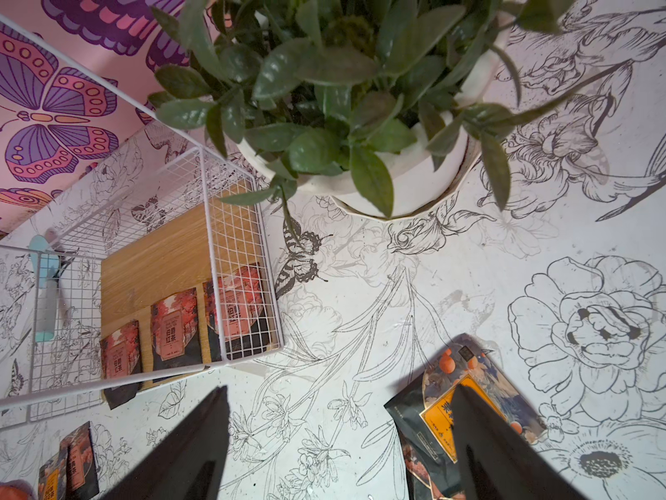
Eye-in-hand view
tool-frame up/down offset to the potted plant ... 9 centimeters up
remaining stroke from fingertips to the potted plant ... 5 centimeters
